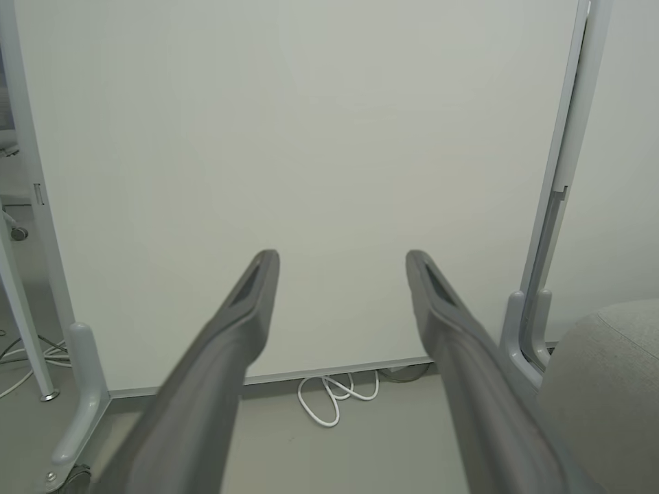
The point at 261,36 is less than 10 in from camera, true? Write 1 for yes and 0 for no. 0
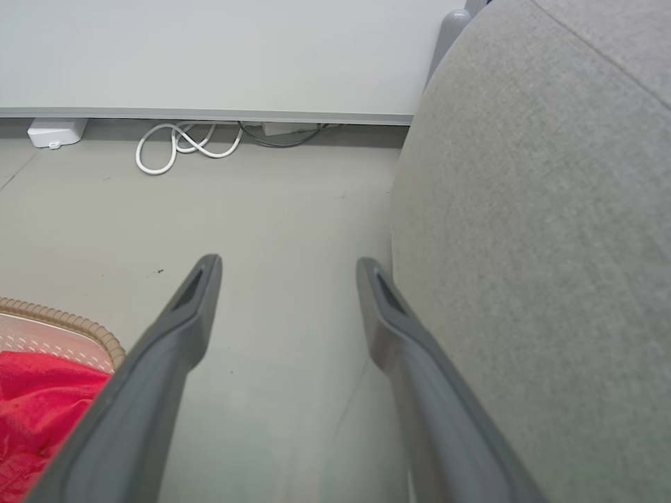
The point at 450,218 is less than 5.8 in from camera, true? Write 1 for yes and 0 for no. 0
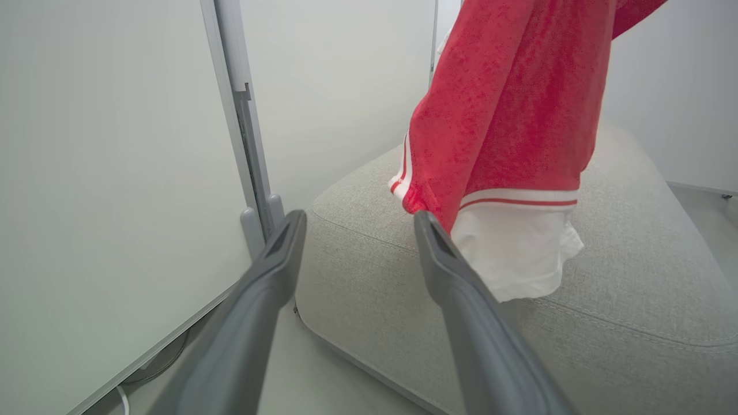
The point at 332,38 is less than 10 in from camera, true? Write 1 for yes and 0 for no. 0
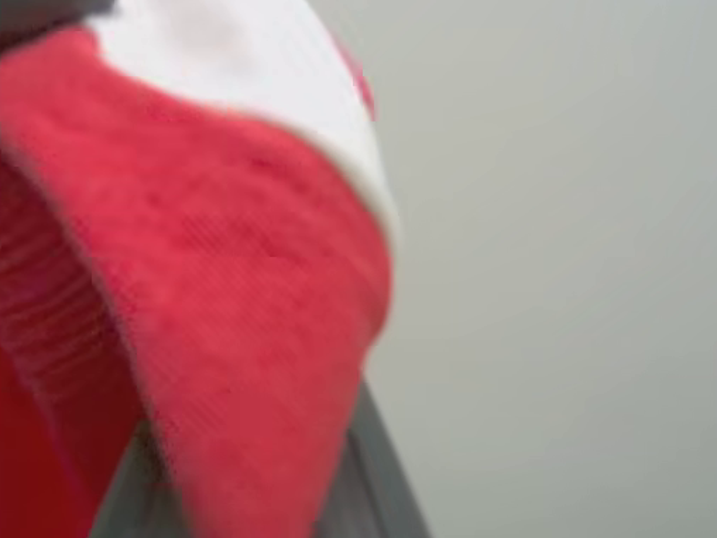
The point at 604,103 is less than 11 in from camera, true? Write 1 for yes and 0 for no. 0
